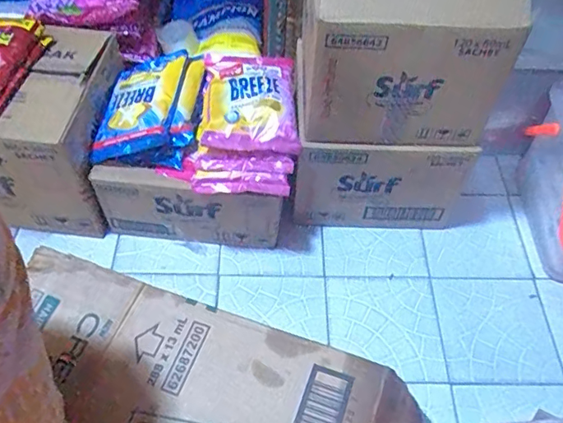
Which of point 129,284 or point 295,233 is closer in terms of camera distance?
point 129,284

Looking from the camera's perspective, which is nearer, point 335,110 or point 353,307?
point 335,110

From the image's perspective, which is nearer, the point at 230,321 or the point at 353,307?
the point at 230,321

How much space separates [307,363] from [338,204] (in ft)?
1.976

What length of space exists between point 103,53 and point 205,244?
1.298ft

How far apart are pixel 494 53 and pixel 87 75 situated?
2.159 ft

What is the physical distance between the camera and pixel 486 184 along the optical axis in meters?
1.133

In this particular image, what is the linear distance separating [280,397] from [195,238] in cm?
62.6

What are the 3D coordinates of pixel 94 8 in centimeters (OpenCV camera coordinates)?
(-37.9, -41.1, 106.4)

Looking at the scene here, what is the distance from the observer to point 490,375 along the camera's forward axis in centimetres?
90.4

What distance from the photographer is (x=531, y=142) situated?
1014 mm

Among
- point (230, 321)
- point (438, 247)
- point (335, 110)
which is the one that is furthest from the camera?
point (438, 247)

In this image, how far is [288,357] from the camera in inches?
16.86

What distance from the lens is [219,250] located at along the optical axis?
1.016m

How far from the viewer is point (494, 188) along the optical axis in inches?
44.24

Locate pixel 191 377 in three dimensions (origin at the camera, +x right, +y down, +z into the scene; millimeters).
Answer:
(-72, 134, 423)

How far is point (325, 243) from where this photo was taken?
1048mm

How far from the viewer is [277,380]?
16.48 inches

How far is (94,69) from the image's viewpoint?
0.924 m

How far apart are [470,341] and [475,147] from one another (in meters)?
0.345

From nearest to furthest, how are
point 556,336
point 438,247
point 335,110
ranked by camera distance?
point 335,110, point 556,336, point 438,247

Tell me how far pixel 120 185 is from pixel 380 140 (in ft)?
1.487

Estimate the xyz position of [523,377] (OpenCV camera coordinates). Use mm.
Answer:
(412, 283, 895)
